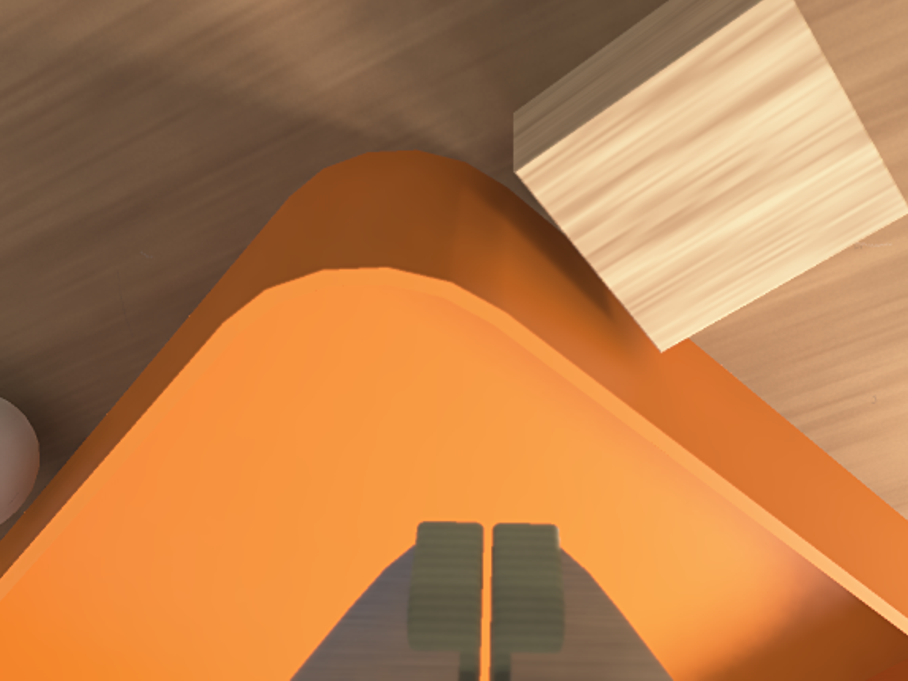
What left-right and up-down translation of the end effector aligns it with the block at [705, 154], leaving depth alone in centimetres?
4.0 centimeters to the right, then 2.9 centimeters up

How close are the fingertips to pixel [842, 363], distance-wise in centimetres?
14.6 centimeters

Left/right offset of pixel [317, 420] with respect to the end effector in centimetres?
4.9 centimeters to the left

